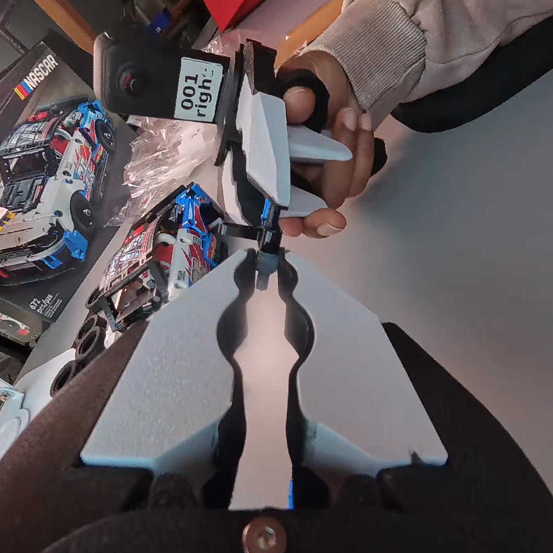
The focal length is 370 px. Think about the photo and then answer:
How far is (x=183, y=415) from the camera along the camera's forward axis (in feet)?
0.230

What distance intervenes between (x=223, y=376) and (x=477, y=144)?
0.253m

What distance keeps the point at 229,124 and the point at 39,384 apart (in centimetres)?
43.8

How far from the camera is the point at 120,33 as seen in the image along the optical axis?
0.749ft

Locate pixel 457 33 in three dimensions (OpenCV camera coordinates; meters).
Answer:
(0.116, -0.155, 0.244)

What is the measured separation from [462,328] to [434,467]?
5.49 inches

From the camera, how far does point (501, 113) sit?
257 mm

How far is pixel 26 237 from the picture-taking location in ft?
1.866

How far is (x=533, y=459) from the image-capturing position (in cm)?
14.0

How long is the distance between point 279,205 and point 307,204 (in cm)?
6.7

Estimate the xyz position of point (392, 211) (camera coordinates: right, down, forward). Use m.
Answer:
(0.082, -0.045, 0.266)

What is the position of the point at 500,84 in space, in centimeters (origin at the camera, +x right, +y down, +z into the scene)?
(15.1, -12.9, 25.7)

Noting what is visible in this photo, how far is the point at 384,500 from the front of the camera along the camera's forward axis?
0.060 m

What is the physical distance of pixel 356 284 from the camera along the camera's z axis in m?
0.246

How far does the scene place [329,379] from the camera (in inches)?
3.11

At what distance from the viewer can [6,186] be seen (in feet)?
1.814
